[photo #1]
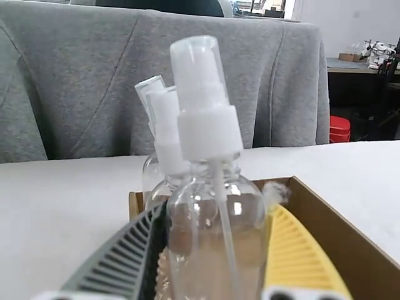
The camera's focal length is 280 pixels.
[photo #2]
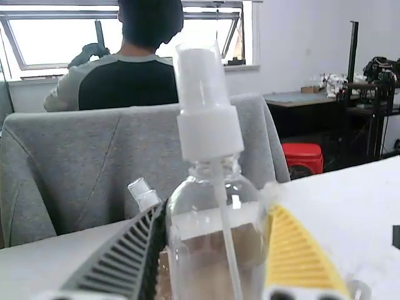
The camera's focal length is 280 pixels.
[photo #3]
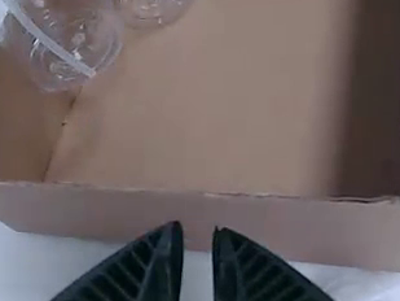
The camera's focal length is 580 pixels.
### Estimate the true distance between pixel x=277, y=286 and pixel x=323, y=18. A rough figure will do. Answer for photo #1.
roughly 246 centimeters

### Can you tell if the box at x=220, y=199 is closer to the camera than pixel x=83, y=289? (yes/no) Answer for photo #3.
No

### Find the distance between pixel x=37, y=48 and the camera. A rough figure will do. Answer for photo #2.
209 centimeters.

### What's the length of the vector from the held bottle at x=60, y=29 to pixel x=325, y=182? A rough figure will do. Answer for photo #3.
Estimated: 14 centimeters.

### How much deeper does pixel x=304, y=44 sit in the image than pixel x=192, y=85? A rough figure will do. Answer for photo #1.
34 centimeters, approximately.

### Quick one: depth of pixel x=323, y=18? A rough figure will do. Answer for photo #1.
Approximately 212 centimeters.

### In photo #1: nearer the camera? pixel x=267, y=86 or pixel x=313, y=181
The closer one is pixel x=313, y=181.

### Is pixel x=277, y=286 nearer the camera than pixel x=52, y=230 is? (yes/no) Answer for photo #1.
Yes

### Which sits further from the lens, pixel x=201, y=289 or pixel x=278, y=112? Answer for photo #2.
Pixel x=278, y=112, it's more distant.

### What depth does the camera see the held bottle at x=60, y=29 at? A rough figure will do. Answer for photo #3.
Around 28 centimeters.

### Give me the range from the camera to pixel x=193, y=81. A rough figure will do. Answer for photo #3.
Maybe 29 centimeters.

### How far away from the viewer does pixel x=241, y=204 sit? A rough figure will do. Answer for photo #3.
18 centimeters from the camera.

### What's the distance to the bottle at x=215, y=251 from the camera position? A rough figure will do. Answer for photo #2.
The camera is 10 centimeters from the bottle at x=215, y=251.

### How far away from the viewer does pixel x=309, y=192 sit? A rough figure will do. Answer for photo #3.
Depth: 23 centimeters.

